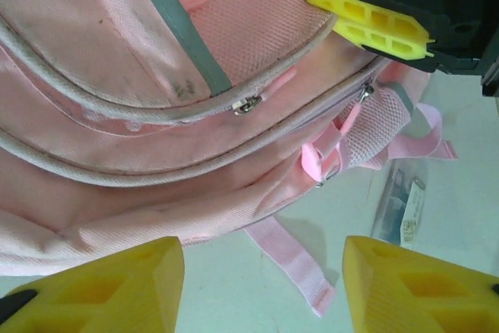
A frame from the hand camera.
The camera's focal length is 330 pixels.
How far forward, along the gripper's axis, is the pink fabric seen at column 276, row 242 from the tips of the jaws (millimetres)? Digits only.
127
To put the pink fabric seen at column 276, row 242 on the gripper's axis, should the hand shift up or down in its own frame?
down
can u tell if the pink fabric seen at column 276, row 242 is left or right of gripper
right
